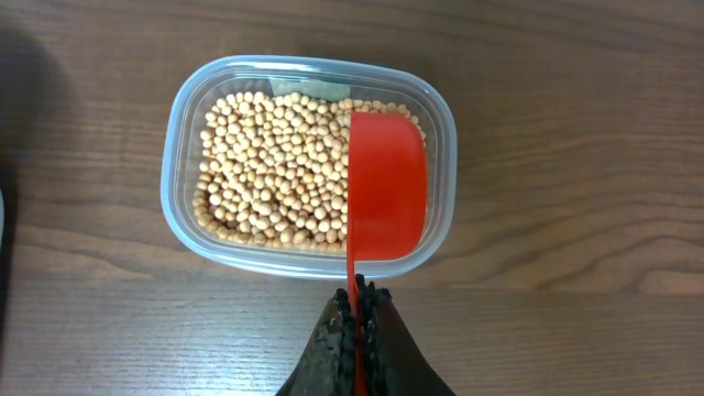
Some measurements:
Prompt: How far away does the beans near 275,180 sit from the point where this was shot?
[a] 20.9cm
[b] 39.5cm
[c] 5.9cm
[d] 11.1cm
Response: a

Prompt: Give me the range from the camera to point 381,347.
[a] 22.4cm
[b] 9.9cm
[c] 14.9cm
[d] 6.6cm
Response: d

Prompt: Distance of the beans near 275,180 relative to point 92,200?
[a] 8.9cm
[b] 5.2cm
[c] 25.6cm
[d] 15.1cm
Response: d

